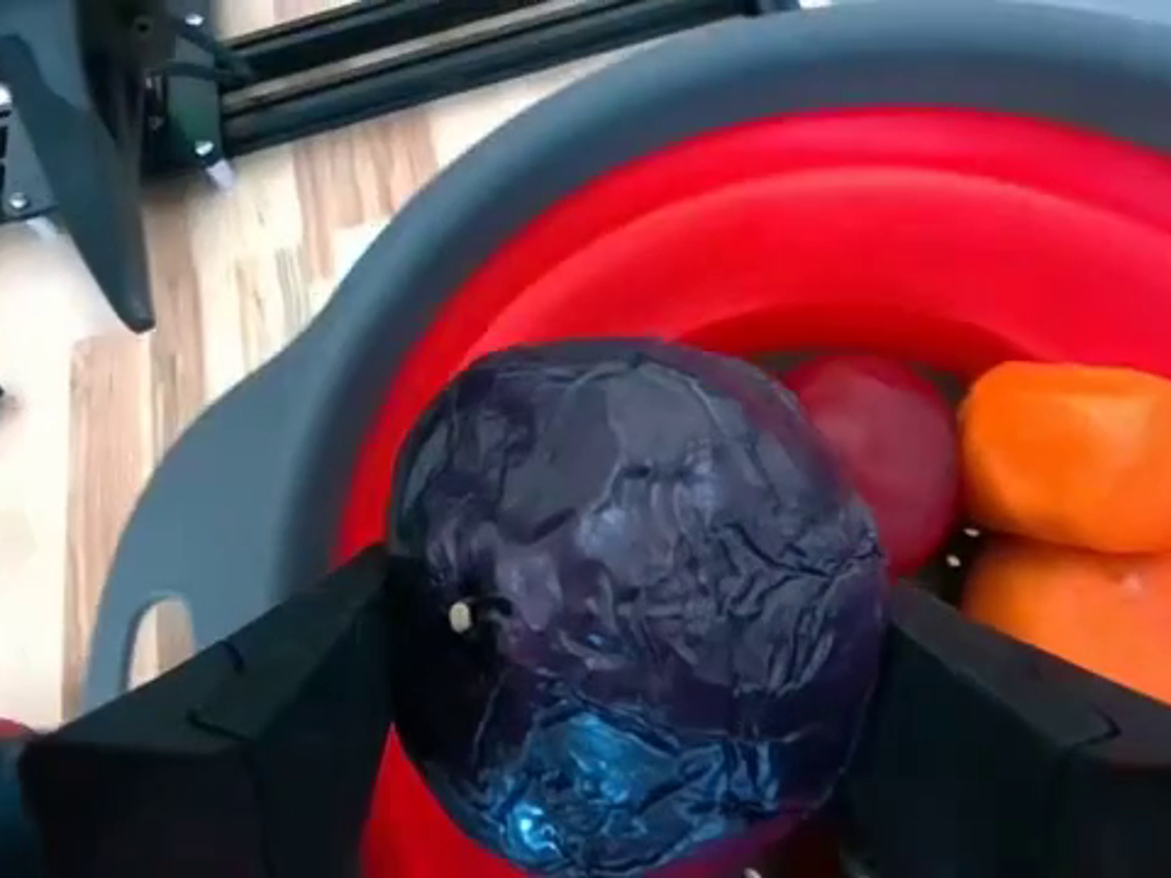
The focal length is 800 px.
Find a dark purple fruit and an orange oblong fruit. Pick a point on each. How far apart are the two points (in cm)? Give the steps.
Dark purple fruit: at (642, 606), depth ≈ 7.8 cm
Orange oblong fruit: at (1089, 454), depth ≈ 12.9 cm
Offset in the image plane ≈ 8.2 cm
Depth offset = 12.9 - 7.8 = 5.1 cm
Distance = √(offset in the image plane² + depth offset²) = √(8.2² + 5.1²) = 9.7 cm
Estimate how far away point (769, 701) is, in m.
0.08
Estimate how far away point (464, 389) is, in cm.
9.5
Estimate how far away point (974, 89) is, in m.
0.14
